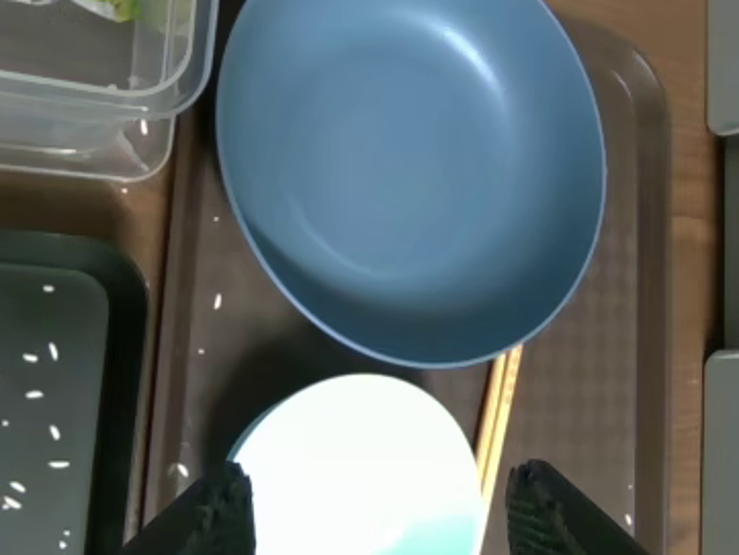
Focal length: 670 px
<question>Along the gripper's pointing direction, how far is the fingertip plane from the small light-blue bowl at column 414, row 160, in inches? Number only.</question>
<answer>10.3</answer>
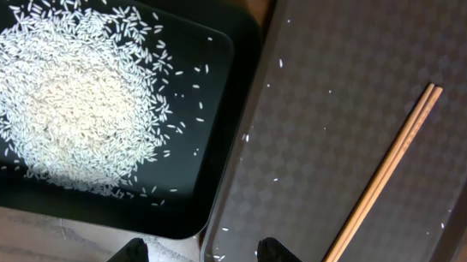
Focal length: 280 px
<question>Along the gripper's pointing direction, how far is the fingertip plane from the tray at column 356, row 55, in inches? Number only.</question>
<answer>8.1</answer>
